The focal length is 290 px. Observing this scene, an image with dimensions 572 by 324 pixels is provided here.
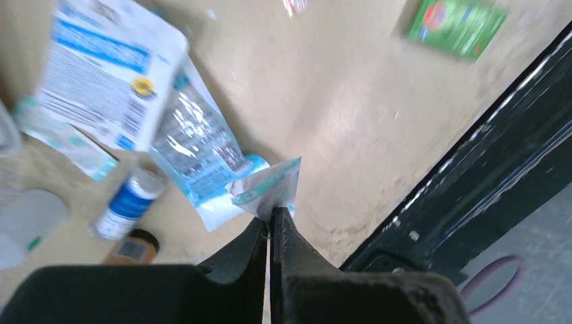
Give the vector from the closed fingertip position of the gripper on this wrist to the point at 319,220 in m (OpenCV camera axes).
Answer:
(0.038, 0.034, 0.159)

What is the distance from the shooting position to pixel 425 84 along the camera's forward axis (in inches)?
9.20

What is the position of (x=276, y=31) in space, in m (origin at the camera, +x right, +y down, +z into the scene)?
(-0.011, -0.100, 0.216)

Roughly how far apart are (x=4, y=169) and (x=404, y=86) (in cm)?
38.6

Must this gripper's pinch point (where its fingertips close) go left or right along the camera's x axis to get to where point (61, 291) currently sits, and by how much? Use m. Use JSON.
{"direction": "left", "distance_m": 0.017}

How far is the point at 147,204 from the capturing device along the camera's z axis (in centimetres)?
27.0

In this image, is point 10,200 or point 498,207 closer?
point 498,207

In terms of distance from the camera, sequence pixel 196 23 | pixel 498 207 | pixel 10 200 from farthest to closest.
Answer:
pixel 10 200 > pixel 498 207 > pixel 196 23

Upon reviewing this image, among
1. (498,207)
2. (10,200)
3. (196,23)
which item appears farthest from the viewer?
(10,200)

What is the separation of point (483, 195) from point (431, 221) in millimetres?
54

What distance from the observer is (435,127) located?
0.252 m

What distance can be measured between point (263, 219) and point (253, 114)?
144 mm

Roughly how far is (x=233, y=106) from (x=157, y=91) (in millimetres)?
60

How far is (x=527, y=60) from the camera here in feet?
0.731

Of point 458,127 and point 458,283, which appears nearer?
point 458,127

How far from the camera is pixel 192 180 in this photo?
265 mm

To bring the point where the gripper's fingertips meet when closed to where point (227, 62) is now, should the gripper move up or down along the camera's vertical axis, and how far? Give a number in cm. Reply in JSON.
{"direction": "up", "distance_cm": 10.6}

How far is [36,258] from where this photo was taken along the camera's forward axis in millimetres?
348

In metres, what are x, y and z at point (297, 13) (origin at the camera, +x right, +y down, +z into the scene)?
(0.005, -0.110, 0.210)

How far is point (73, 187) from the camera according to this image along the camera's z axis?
0.294m

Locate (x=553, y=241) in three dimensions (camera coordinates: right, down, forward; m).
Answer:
(0.277, 0.081, 0.302)

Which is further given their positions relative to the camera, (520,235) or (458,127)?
(520,235)

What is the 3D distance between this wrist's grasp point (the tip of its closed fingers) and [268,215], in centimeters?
1.9

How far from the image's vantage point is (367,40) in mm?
218

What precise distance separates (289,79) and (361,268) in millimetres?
226

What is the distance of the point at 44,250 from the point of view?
1.117 ft

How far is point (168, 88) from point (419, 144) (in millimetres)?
215
